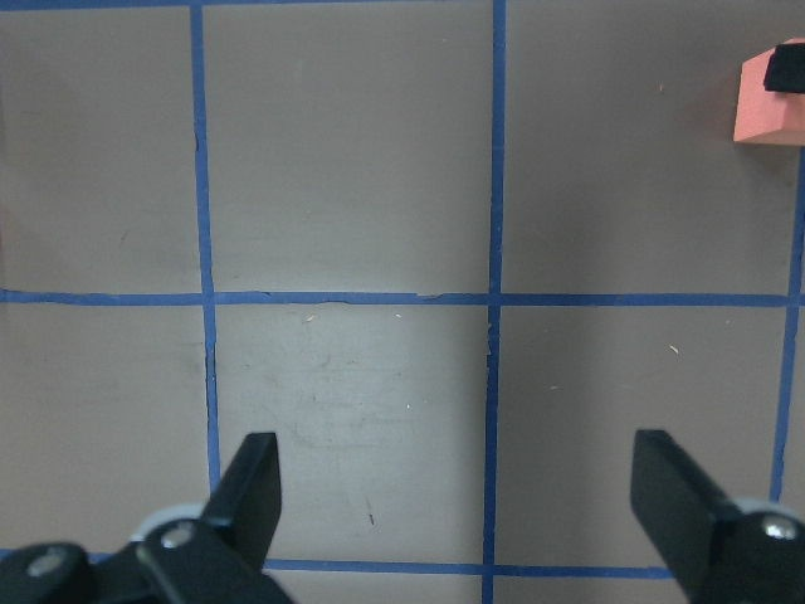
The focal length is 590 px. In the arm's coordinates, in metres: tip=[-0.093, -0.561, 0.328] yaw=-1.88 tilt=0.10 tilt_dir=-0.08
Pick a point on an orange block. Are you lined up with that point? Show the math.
Orange block: pixel (770, 118)
Spot straight below the gripper: (445, 304)
Offset right in the picture ≈ 0.232 m
Offset up in the picture ≈ 0.135 m
Picture right, in the arm's axes = (cos(yaw), sin(yaw)) = (cos(-1.88), sin(-1.88)) = (-0.304, -0.953)
Picture up, in the arm's axes = (-sin(yaw), cos(yaw)) = (0.953, -0.304)
Move = offset right * picture right + offset up * picture up = 0.232 * (-0.304, -0.953) + 0.135 * (0.953, -0.304) = (0.058, -0.262) m
New position = tip + move = (-0.093, -0.561) + (0.058, -0.262) = (-0.035, -0.823) m
Distance to move = sqrt(0.058^2 + (-0.262)^2) = 0.268 m
Lined up (within 0.02 m)? 0.268 >= 0.02, so no
